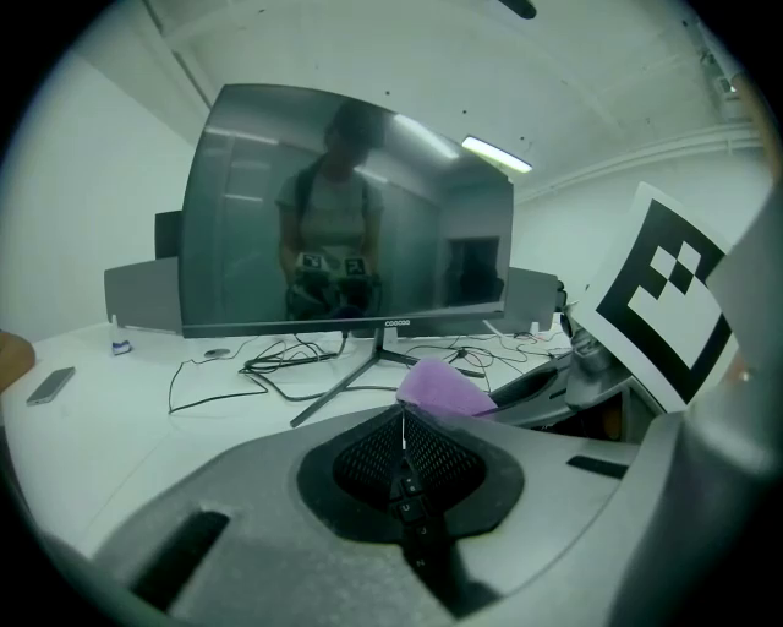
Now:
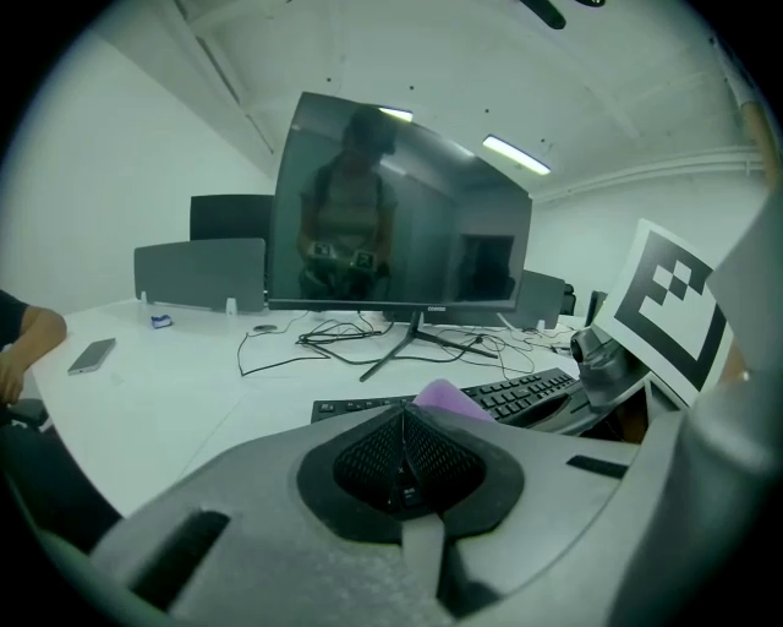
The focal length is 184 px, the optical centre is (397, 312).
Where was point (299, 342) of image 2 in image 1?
[242, 370]
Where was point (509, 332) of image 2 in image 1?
[498, 340]
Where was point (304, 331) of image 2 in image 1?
[251, 356]
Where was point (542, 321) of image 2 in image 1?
[536, 323]
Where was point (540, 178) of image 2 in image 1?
[522, 176]
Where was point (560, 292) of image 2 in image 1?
[553, 288]
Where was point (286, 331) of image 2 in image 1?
[236, 356]
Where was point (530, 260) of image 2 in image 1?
[515, 261]
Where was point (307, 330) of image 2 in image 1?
[255, 354]
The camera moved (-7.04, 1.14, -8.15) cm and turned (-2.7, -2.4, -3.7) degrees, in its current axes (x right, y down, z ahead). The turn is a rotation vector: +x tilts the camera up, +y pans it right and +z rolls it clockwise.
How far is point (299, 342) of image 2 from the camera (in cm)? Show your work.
Same point in image 1: (242, 370)
Lens distortion: too large to triangulate
Estimated depth ≈ 39.0 cm
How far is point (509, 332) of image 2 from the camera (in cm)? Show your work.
Same point in image 1: (498, 340)
Lens distortion: too large to triangulate
Estimated depth ≈ 64.4 cm
